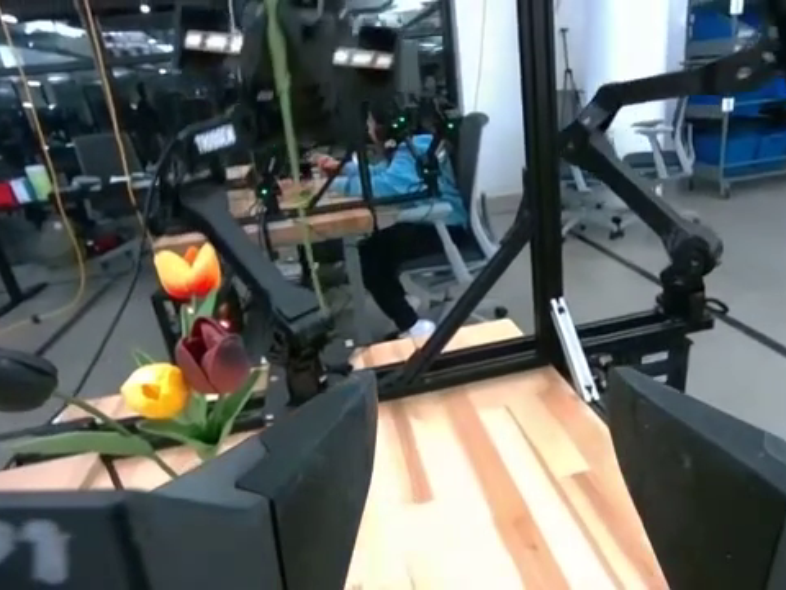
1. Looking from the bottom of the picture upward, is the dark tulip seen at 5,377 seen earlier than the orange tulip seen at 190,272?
yes
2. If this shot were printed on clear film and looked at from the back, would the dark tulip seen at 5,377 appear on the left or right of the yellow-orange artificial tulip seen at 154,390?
right
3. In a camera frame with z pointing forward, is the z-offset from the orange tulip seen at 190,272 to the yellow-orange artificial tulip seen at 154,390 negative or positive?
negative
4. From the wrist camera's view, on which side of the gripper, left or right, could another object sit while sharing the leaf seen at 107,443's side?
left
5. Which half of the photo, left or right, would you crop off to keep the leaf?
right
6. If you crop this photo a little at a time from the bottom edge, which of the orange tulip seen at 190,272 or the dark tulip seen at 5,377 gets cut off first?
the dark tulip
